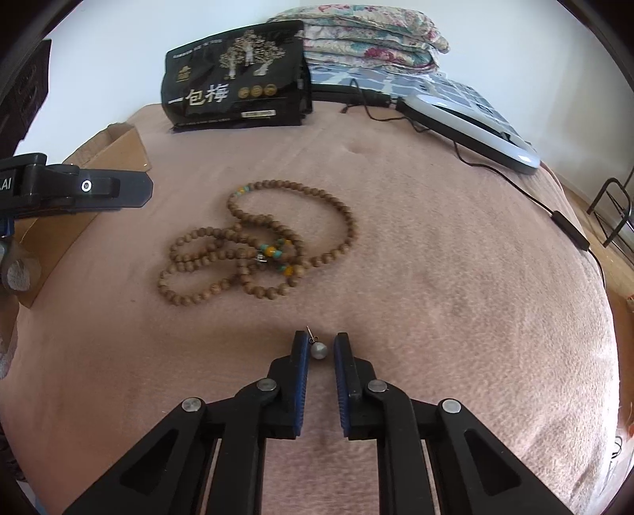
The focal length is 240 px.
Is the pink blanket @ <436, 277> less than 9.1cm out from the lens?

No.

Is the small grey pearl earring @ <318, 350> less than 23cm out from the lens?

Yes.

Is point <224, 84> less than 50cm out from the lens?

Yes.

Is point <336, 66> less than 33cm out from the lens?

No.

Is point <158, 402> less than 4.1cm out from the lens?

No.

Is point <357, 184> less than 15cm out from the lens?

No.

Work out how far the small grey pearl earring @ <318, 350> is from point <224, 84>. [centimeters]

Estimated: 35.0cm.

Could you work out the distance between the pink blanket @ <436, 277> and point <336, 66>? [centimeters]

approx 97.1cm

